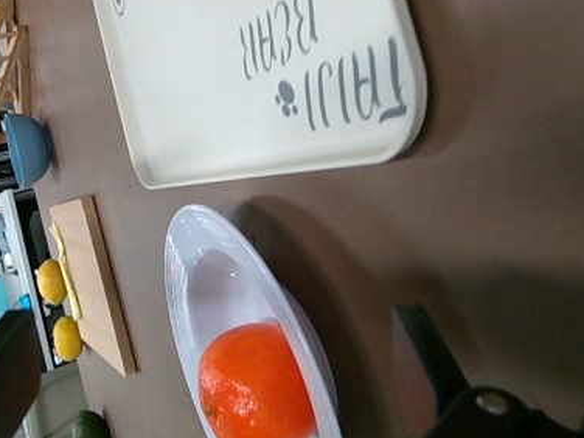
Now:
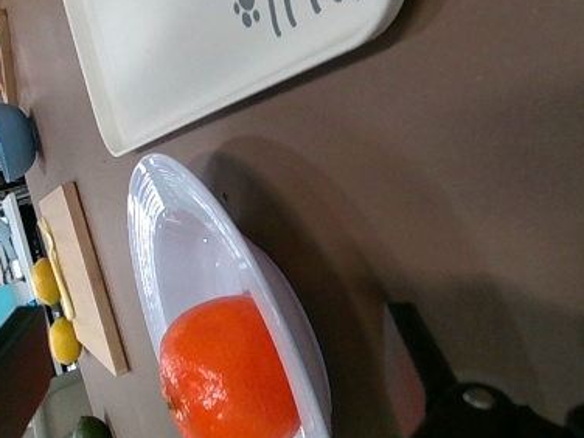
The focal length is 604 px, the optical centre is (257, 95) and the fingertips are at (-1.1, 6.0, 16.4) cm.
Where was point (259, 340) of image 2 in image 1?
[284, 361]
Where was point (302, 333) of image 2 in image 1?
[319, 355]
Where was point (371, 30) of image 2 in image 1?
[393, 154]
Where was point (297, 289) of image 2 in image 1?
[312, 318]
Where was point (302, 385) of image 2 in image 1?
[322, 400]
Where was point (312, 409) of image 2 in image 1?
[331, 419]
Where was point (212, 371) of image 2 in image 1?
[246, 387]
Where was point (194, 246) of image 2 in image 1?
[224, 278]
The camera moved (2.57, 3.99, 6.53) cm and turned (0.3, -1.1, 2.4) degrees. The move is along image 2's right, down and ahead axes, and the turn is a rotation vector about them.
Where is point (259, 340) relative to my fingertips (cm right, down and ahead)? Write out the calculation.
Same point in image 1: (284, 361)
Lens distortion: small
With the camera's turn undone = (284, 361) rotated by (-0.3, 1.1, -2.4) degrees = (307, 363)
Shift in x = 307 - 259 = 48 px
Pixels from centre = 307 - 257 = 50 px
Depth = (focal length × move right - pixels from centre × move ahead) / shift = (604 × 2.57 - 50 × 6.53) / 48 = (1552.28 - 326.5) / 48 = 1225.78 / 48 = 25.5 cm
Right of the camera = (x - centre x) × depth / focal length = (259 - 257) × 25.5 / 604 = 0.1 cm
Down from the camera = (y - centre y) × depth / focal length = (340 - 95) × 25.5 / 604 = 10.3 cm
Offset = (right, down, depth) - fingertips = (0.1, 10.3, 25.5) - (-1.1, 6.0, 16.4) = (1.2, 4.3, 9.1) cm
Between the fingers? no
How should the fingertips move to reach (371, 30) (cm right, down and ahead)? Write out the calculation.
Same point in image 1: (393, 154)
Lens distortion: small
With the camera's turn undone = (393, 154) rotated by (-0.3, 1.1, -2.4) degrees = (408, 151)
Shift in y = 151 - 30 = 121 px
Pixels from centre = 151 - 95 = 56 px
Depth = (focal length × move down - pixels from centre × move ahead) / shift = (604 × 3.99 - 56 × 6.53) / 121 = (2409.96 - 365.68) / 121 = 2044.28 / 121 = 16.9 cm
Right of the camera = (x - centre x) × depth / focal length = (371 - 257) × 16.9 / 604 = 3.2 cm
Down from the camera = (y - centre y) × depth / focal length = (30 - 95) × 16.9 / 604 = -1.8 cm
Offset = (right, down, depth) - fingertips = (3.2, -1.8, 16.9) - (-1.1, 6.0, 16.4) = (4.3, -7.8, 0.5) cm
Between the fingers? no
